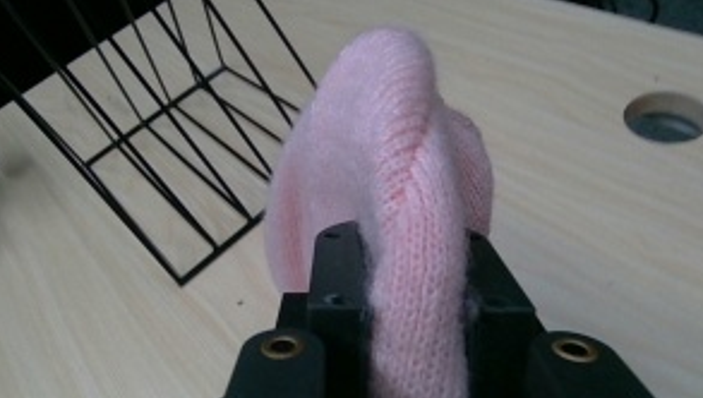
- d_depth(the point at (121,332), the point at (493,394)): 26 cm.
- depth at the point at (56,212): 43 cm.
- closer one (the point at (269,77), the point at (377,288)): The point at (377,288).
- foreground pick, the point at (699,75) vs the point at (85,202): The point at (699,75).
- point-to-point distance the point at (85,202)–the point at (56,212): 3 cm.
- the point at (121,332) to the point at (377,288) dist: 31 cm.
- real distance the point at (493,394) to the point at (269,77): 44 cm.
